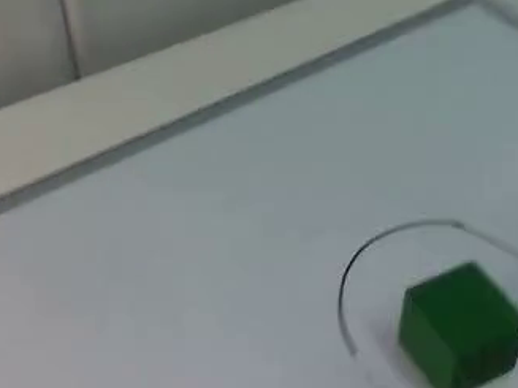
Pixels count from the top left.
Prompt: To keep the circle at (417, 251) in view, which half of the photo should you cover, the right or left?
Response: left

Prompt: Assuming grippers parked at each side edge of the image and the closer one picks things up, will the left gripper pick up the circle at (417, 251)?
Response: no

